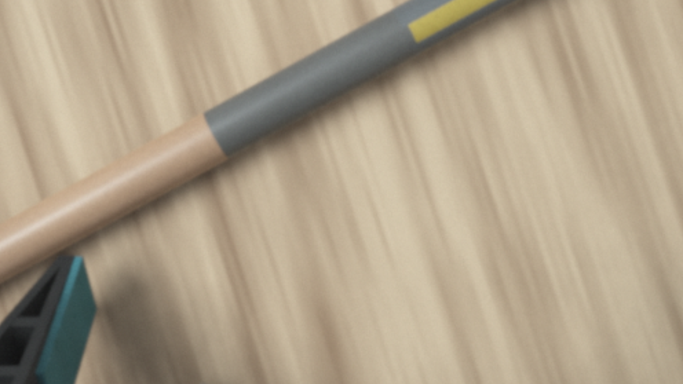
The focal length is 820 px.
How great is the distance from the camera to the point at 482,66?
14.0cm

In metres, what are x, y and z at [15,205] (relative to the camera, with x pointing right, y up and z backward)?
(-0.057, -0.002, -0.142)

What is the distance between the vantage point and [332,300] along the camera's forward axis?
0.464ft

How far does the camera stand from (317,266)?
14.1cm

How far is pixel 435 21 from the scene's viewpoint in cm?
13.2

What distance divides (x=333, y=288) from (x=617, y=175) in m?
0.05

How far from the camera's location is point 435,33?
0.13 metres

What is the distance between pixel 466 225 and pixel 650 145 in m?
0.03

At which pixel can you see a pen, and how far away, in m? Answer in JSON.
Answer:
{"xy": [249, 117], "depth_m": 0.132}

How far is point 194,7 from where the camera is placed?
0.14 metres

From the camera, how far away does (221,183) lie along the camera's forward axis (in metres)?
0.14

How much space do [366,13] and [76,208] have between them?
59 mm

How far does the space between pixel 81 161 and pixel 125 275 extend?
2.1cm

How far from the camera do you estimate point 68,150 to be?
0.14 meters

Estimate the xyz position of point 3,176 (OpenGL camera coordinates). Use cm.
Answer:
(-5.9, 0.3, -14.2)
